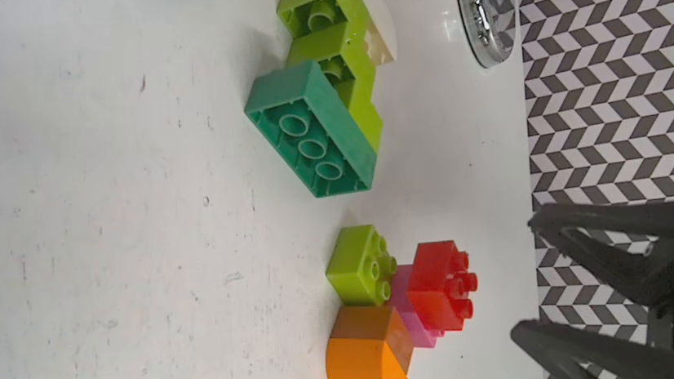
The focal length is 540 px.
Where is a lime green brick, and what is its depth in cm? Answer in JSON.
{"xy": [359, 273], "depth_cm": 28.1}
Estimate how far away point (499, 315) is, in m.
0.549
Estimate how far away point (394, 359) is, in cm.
27.9
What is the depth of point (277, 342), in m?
0.250
